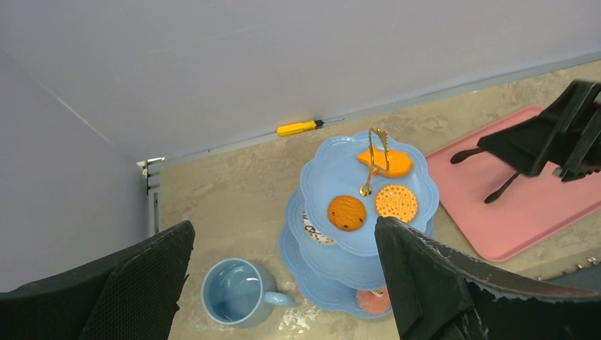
1. To place a cup beside the mug on the side away from the gold handle, should it go left or right of the mug in the image?
left
2. Shifting the gripper to the camera's left: is that moving closer to the mug?
yes
3. Suppose the gripper picks items starting from the bottom of the frame and working up. Which of the gold handle or the mug does it pick second?
the gold handle
